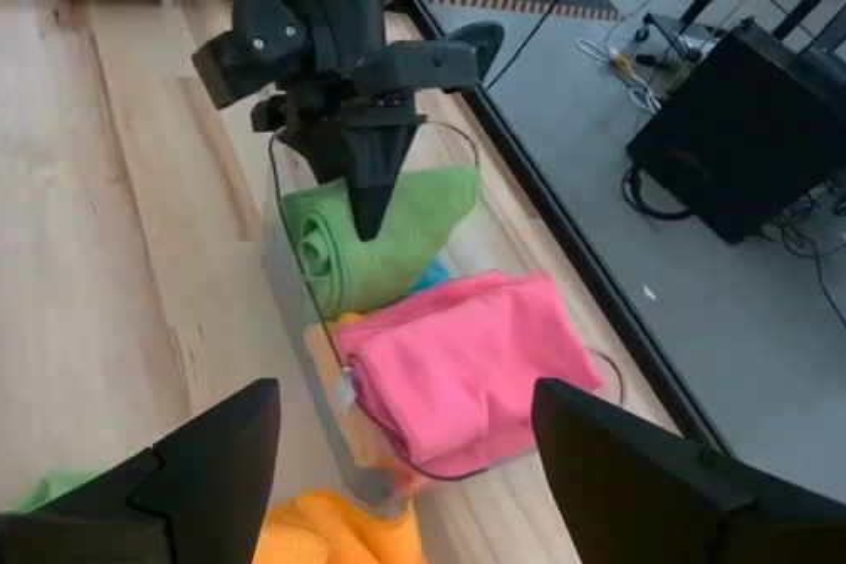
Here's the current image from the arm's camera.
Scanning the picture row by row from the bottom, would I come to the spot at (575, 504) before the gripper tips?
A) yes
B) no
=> A
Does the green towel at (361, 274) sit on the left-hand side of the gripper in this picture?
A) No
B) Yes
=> B
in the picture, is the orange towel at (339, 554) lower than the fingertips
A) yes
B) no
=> A
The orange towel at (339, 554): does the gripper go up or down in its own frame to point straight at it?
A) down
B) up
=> A
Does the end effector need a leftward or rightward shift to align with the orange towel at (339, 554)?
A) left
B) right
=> A
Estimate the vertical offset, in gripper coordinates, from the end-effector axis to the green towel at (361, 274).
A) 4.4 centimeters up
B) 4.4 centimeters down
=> B
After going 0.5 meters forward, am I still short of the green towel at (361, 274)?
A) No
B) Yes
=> A
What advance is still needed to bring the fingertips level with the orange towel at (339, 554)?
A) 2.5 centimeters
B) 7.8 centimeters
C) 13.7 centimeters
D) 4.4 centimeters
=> C
